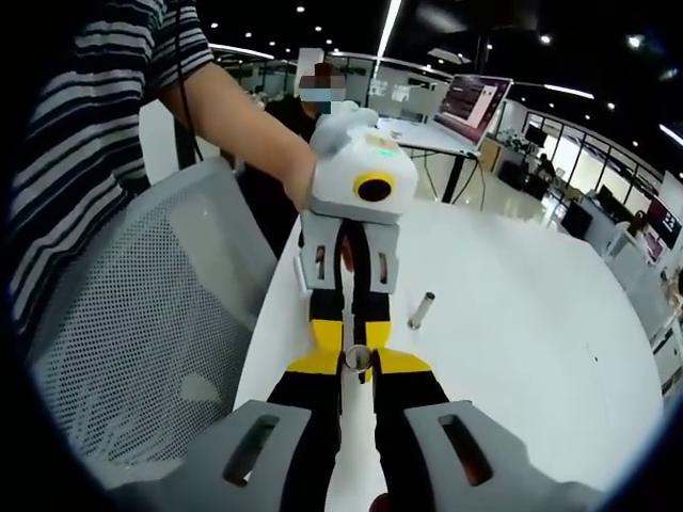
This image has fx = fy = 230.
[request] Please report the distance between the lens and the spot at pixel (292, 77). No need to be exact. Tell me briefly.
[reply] The estimated depth of the spot at pixel (292, 77) from the camera is 138in.
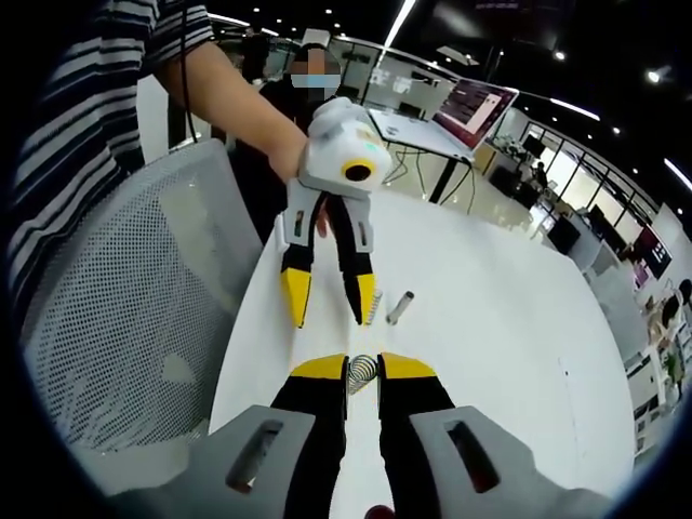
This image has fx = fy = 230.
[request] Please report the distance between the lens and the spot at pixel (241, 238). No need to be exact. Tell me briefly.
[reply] The estimated depth of the spot at pixel (241, 238) from the camera is 11in.
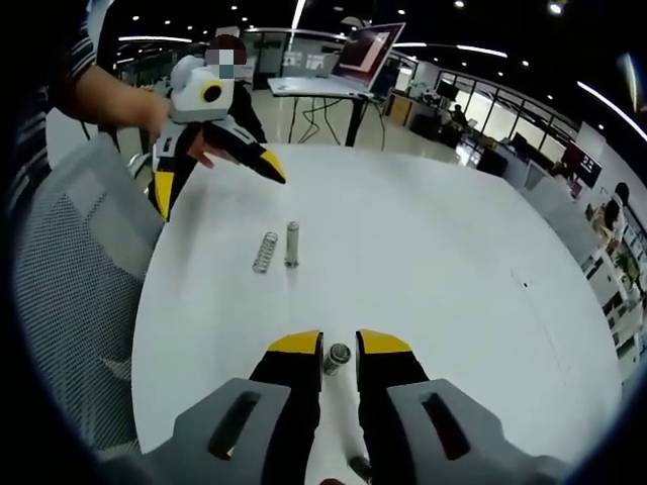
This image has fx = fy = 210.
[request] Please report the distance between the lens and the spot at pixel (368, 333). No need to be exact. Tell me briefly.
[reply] The estimated depth of the spot at pixel (368, 333) from the camera is 4in.
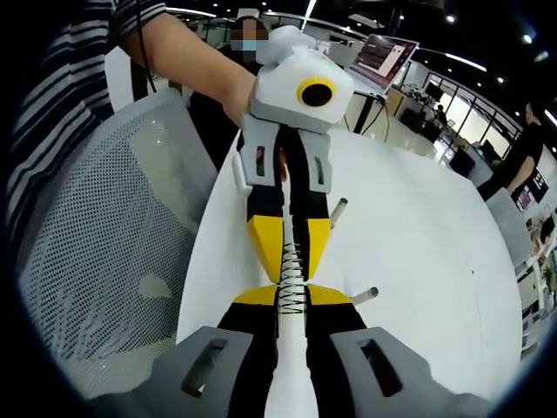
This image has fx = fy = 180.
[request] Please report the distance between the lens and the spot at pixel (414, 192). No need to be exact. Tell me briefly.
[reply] The estimated depth of the spot at pixel (414, 192) from the camera is 16in.
